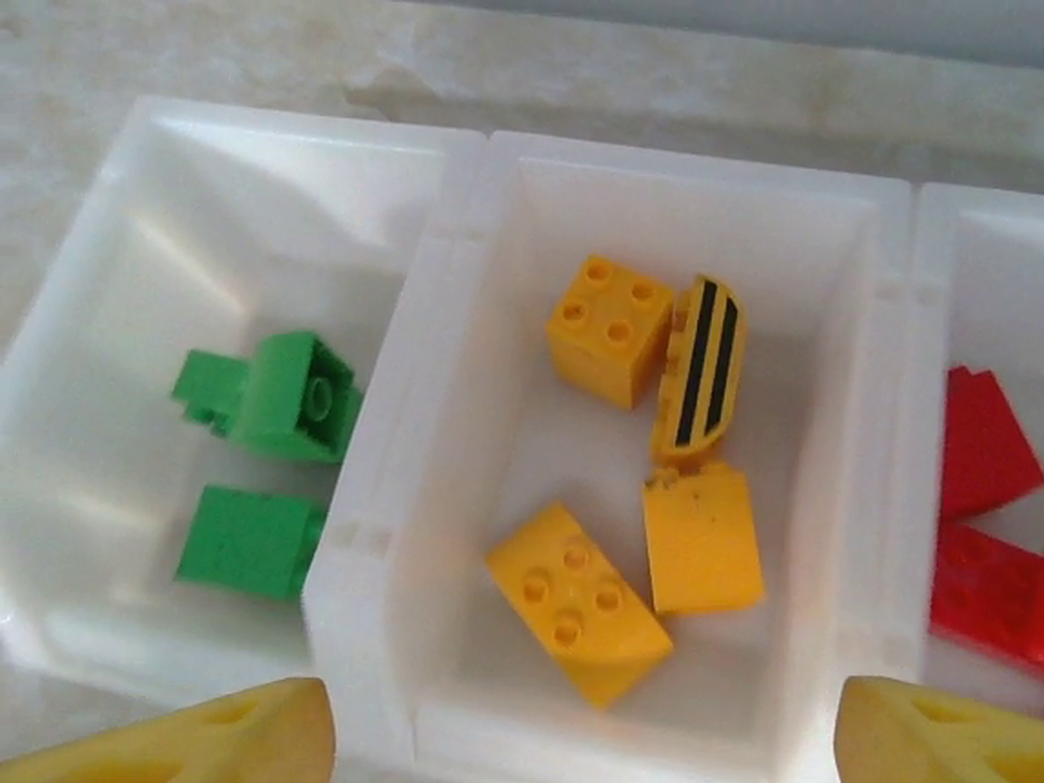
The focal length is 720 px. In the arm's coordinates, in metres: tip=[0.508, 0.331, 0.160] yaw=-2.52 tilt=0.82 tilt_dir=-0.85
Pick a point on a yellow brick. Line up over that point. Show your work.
Yellow brick: at (607, 331)
Going straight down, the gripper lands at: (634, 712)
Gap right in the image ≈ -0.003 m
Gap up in the image ≈ 0.112 m
Image right, in the arm's axes = (cos(yaw), sin(yaw)) = (cos(-2.52), sin(-2.52)) = (-0.813, -0.582)
Image up, in the arm's axes = (-sin(yaw), cos(yaw)) = (0.582, -0.813)
Move = gap right * image right + gap up * image up = -0.003 * (-0.813, -0.582) + 0.112 * (0.582, -0.813) = (0.068, -0.089) m
New position = tip + move = (0.508, 0.331) + (0.068, -0.089) = (0.576, 0.242) m
Distance to move = sqrt(0.068^2 + (-0.089)^2) = 0.112 m
Lined up before moving (within 0.02 m)? 0.112 >= 0.02, so no
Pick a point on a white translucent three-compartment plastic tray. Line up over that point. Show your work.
White translucent three-compartment plastic tray: at (422, 246)
Going straight down, the gripper lands at: (634, 712)
Gap right in the image ≈ -0.052 m
Gap up in the image ≈ 0.123 m
Image right, in the arm's axes = (cos(yaw), sin(yaw)) = (cos(-2.52), sin(-2.52)) = (-0.813, -0.582)
Image up, in the arm's axes = (-sin(yaw), cos(yaw)) = (0.582, -0.813)
Move = gap right * image right + gap up * image up = -0.052 * (-0.813, -0.582) + 0.123 * (0.582, -0.813) = (0.114, -0.070) m
New position = tip + move = (0.508, 0.331) + (0.114, -0.070) = (0.622, 0.261) m
Distance to move = sqrt(0.114^2 + (-0.070)^2) = 0.134 m
Lined up before moving (within 0.02 m)? 0.134 >= 0.02, so no
